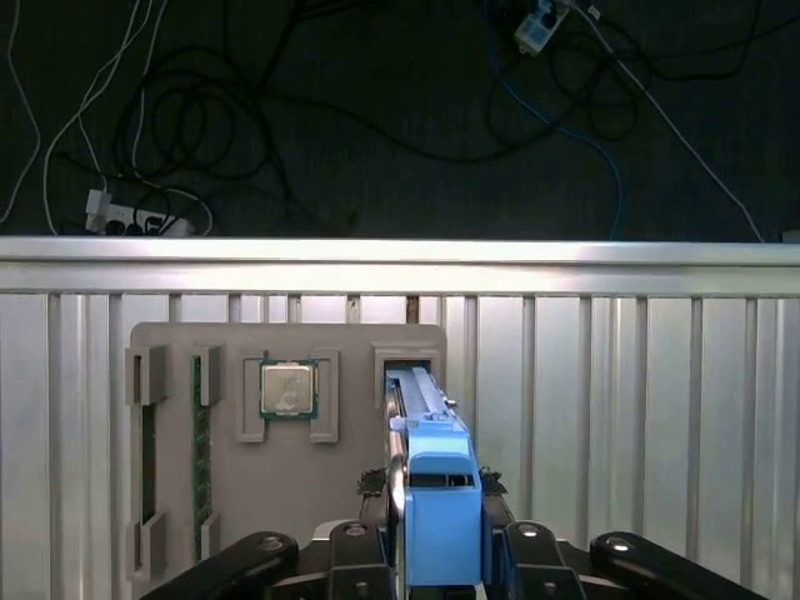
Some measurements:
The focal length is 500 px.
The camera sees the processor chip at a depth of 12 inches.
